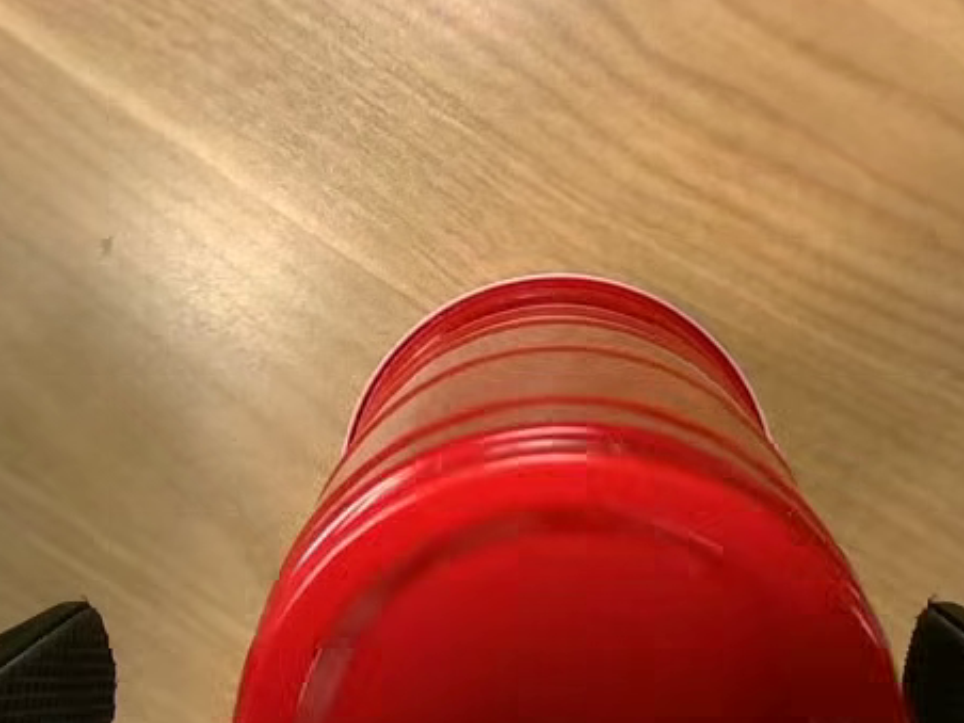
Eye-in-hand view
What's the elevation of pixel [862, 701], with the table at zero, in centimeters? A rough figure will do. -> Approximately 11 cm.
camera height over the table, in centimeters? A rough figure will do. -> Approximately 18 cm.
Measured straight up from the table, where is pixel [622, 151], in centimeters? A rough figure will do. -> Approximately 0 cm.
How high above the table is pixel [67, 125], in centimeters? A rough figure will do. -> Approximately 0 cm.
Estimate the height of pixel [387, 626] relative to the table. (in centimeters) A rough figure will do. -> Approximately 11 cm.
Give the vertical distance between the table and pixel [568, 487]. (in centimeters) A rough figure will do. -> Approximately 11 cm.
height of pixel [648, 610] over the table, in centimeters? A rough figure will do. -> Approximately 11 cm.
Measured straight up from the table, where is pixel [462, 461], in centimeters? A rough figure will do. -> Approximately 11 cm.
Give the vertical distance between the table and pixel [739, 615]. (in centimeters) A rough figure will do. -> Approximately 11 cm.
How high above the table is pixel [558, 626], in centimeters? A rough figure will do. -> Approximately 11 cm.
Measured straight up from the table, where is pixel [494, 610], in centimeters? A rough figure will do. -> Approximately 11 cm.
